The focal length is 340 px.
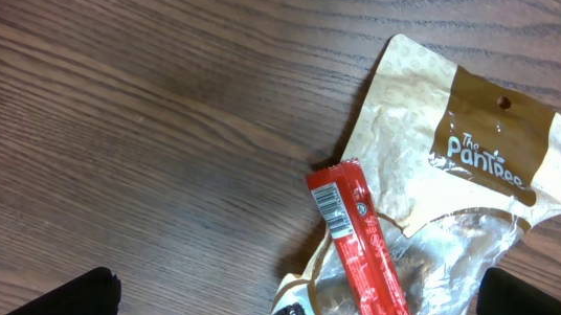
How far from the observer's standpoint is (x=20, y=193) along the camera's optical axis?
230mm

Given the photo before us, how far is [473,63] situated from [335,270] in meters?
0.15

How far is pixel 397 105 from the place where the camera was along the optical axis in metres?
0.19

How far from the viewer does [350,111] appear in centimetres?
20.7

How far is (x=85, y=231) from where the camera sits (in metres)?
0.24

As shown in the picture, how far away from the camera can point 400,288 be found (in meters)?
0.20

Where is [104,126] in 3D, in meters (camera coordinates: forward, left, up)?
(0.215, 0.110, 0.019)

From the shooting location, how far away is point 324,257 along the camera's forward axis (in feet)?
0.70

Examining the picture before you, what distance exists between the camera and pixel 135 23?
19.9 cm

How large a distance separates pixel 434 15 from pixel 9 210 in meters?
0.30

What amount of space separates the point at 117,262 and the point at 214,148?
0.365ft

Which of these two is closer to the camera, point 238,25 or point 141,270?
point 238,25

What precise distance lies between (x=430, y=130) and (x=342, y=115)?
2.02 inches

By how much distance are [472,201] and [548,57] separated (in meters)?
0.10

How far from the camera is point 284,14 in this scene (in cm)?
19.4

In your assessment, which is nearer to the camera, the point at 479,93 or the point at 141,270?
the point at 479,93

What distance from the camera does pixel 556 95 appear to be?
7.86 inches

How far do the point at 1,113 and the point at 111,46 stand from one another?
8.4cm

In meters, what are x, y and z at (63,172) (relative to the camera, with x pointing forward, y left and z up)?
(0.224, 0.141, -0.010)

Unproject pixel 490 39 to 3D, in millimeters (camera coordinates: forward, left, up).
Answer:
(193, -122, 69)
